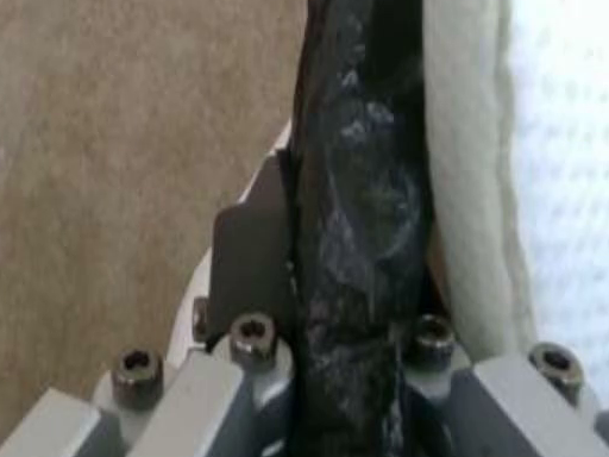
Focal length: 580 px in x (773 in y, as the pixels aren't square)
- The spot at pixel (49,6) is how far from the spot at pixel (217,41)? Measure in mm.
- About 190 millimetres
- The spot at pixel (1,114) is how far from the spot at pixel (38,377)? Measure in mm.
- About 210 millimetres
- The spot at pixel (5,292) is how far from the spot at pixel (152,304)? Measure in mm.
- About 131 millimetres
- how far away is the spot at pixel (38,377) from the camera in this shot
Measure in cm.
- About 48.1 centimetres
